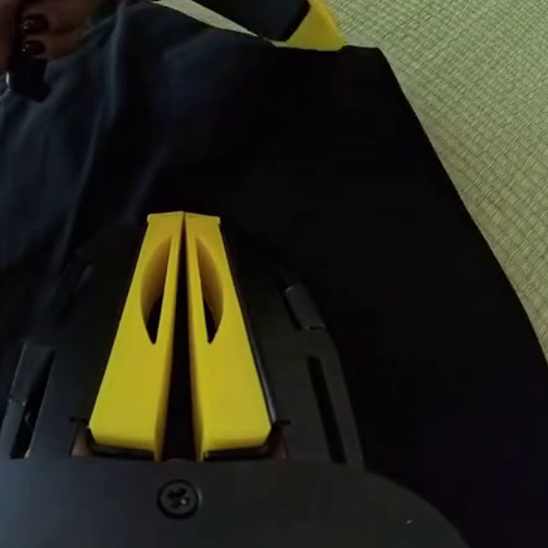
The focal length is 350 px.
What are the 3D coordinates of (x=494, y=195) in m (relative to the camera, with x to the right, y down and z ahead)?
(0.119, -0.036, 0.169)

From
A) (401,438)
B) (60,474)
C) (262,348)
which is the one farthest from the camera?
(401,438)

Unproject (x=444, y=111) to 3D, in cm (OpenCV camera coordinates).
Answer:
(10.2, -8.7, 18.1)

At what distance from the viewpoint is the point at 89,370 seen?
0.214 feet

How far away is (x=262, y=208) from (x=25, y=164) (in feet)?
0.49

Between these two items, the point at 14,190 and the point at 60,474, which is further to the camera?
the point at 14,190

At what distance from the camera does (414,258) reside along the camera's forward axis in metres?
0.17

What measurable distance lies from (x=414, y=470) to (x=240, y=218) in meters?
0.15

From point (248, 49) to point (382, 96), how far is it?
8.4 centimetres

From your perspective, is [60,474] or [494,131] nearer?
[60,474]

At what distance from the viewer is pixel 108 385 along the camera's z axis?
6.4 cm

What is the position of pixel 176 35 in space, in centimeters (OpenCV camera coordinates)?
(-5.8, -15.8, 19.5)

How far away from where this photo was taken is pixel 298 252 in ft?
0.57

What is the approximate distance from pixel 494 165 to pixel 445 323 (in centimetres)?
8.9

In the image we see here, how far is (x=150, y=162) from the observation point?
0.574 feet

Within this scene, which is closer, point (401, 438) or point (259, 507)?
point (259, 507)

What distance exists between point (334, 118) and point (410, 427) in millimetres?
156

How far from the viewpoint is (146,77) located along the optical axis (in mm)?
187

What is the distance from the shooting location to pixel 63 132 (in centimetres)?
17.8

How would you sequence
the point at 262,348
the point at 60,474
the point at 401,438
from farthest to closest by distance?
the point at 401,438 > the point at 262,348 > the point at 60,474

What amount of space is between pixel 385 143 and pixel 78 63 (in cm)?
20.9

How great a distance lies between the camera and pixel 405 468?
149 mm

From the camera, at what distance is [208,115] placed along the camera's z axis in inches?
7.11
